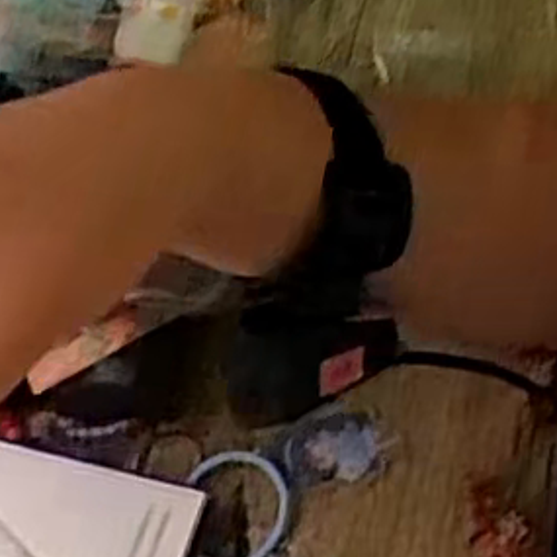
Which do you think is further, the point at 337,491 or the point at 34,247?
the point at 337,491

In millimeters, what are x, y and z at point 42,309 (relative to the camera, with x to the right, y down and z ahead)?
(-59, 7, 298)

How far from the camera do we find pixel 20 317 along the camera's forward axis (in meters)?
0.29

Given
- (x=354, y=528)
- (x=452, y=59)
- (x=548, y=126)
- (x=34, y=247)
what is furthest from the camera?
(x=452, y=59)

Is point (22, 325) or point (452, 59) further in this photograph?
point (452, 59)

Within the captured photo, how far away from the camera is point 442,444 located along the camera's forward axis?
0.50m

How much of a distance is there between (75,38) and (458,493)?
0.29 metres

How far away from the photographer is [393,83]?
23.17 inches

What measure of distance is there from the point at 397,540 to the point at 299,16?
0.955ft

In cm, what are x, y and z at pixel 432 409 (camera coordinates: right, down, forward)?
(6.8, 5.8, 51.1)

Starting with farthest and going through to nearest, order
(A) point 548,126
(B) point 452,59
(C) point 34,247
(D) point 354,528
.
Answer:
(B) point 452,59 > (D) point 354,528 > (A) point 548,126 > (C) point 34,247

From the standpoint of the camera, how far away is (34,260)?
0.956 feet

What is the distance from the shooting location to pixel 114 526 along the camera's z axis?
470 mm

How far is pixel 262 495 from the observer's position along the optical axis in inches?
19.60

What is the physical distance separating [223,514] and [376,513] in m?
0.06

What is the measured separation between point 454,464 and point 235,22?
23.3cm

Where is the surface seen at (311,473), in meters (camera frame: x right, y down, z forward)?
(0.014, 0.082, 0.494)

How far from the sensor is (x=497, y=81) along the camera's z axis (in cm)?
60.2

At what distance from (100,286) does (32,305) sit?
20 mm

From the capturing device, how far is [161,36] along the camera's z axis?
55.3 centimetres

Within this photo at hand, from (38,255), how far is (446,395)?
263mm

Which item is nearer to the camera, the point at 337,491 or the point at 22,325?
the point at 22,325

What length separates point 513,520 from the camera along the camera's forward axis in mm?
481
